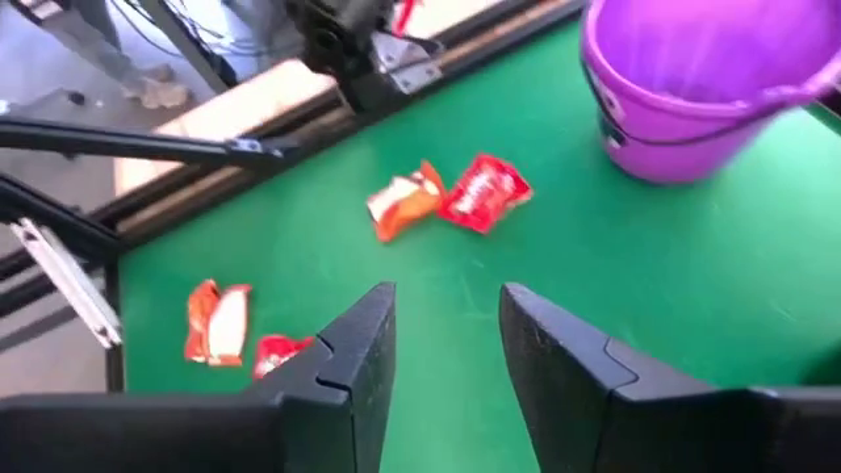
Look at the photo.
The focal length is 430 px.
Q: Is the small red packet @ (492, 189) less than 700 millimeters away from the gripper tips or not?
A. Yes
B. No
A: A
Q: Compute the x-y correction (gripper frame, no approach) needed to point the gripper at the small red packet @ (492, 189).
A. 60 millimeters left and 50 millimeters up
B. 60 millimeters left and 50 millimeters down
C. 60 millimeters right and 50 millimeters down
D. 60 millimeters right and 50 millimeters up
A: C
